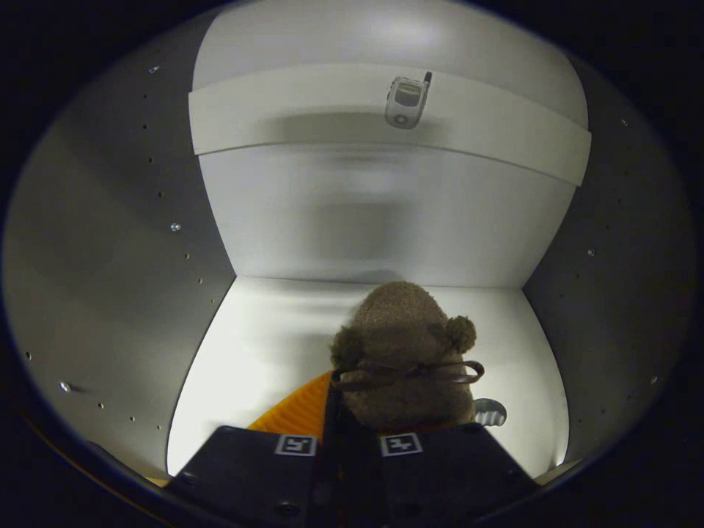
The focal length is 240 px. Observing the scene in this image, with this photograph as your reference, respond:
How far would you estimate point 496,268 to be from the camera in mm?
203

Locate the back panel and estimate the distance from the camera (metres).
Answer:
[377,213], 0.169 metres

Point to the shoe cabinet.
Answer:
(112, 242)

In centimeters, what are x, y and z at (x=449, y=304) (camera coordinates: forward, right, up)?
(20.4, 8.9, -4.2)

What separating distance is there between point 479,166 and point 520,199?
1.93 inches

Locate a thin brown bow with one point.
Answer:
(408,374)

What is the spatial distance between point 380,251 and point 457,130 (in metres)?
0.122

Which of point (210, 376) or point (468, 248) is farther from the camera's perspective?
point (468, 248)

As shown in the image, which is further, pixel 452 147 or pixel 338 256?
pixel 338 256

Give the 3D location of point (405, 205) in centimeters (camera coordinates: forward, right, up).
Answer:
(16.3, 3.7, 4.8)

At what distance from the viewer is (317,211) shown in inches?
6.68

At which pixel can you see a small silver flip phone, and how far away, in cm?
(407,102), 10.9 cm

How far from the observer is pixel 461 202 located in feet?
0.515

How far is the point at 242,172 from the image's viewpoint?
0.479ft

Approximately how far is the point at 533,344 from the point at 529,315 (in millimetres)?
38

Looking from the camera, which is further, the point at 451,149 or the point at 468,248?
the point at 468,248

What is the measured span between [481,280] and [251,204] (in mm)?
223

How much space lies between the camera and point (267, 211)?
170 millimetres

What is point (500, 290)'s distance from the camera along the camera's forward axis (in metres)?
0.217

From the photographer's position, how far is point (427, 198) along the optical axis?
0.157 metres

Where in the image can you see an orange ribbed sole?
(296, 410)

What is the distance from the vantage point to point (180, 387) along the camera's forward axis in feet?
0.423
